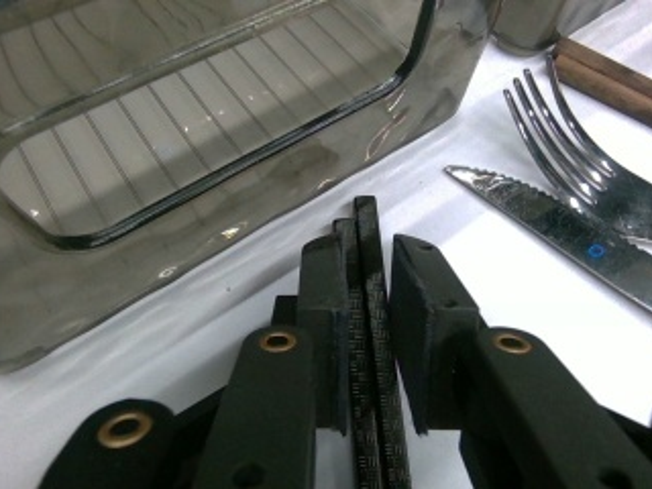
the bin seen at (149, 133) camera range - 13.2 centimetres.
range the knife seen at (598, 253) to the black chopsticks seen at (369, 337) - 7.2 centimetres.
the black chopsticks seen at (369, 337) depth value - 9.1 centimetres.
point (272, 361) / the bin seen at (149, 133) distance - 9.6 centimetres.
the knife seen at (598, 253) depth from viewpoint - 11.9 centimetres.
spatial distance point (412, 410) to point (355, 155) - 6.8 centimetres.
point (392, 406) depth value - 8.5 centimetres.
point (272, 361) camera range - 6.4 centimetres.
